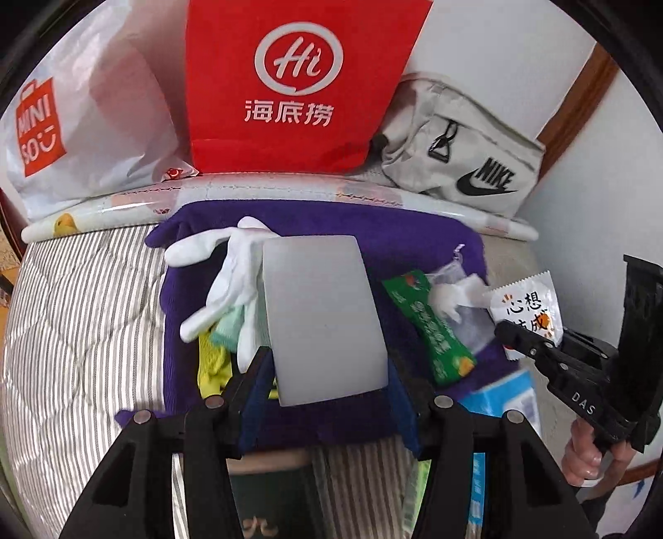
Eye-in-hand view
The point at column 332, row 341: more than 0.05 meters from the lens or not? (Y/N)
Y
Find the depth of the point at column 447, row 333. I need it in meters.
around 0.235 meters
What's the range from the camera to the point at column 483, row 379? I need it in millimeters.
around 204 millimeters
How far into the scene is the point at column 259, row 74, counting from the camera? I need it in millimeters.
around 176 millimeters
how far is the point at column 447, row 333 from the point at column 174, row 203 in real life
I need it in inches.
around 11.8 inches
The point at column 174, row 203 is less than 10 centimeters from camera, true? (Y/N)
N
